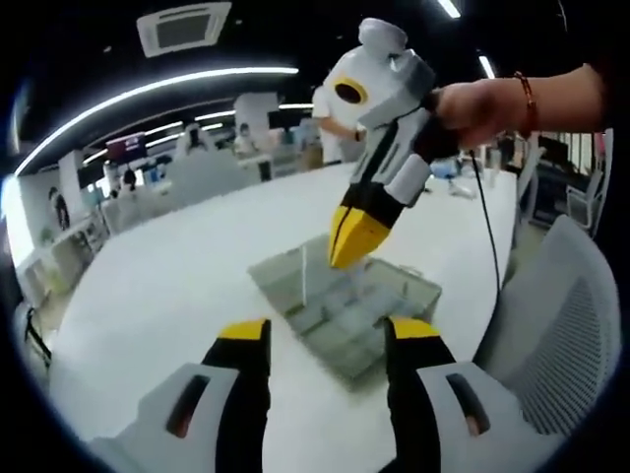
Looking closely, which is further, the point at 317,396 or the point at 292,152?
the point at 292,152

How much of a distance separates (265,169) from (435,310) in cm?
306.5

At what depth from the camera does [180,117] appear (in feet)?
11.052

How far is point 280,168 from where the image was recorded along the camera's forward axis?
3103 mm

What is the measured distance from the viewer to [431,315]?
0.797ft

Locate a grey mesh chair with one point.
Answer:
[556,296]

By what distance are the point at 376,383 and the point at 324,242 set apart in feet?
0.843

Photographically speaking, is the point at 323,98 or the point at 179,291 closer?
the point at 179,291

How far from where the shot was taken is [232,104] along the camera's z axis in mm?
3724

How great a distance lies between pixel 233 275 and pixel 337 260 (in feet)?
0.999

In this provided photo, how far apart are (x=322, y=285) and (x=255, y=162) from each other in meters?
2.918

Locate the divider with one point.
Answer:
(305, 275)

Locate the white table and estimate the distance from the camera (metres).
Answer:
(167,275), 0.386 metres

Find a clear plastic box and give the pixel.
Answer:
[345,311]

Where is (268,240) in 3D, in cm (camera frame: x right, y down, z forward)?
(-13.7, 2.7, 50.1)

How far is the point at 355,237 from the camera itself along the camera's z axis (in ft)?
0.461

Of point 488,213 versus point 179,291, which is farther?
point 488,213

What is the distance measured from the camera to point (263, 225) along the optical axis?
595 millimetres

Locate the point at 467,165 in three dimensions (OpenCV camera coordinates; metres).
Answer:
(0.834, -0.378, 0.967)

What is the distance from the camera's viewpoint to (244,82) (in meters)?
3.518

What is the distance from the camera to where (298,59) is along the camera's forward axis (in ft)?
10.519
